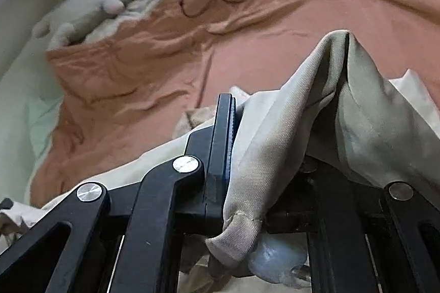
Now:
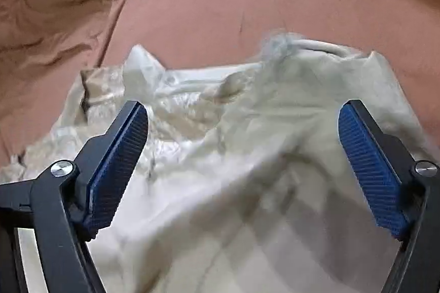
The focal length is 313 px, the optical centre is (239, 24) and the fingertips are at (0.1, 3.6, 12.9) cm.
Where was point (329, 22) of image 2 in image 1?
[381, 55]
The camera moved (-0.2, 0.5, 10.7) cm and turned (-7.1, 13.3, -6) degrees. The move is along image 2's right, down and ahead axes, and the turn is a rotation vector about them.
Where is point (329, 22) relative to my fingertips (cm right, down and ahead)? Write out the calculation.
Match in image 1: (381, 55)
Lens distortion: too large to triangulate
Depth ≈ 29.3 cm
Right of the camera ≈ 8.7 cm
Down from the camera ≈ -0.2 cm
Offset = (right, down, depth) − fingertips = (8.7, -0.2, 29.3) − (0.1, 3.6, 12.9) = (8.6, -3.8, 16.4) cm
Between the fingers? no
